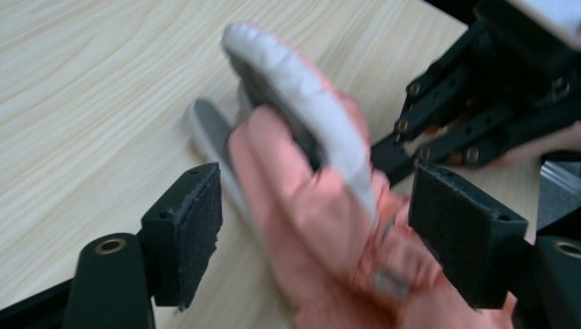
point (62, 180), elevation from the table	0.0 in
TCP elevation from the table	3.3 in
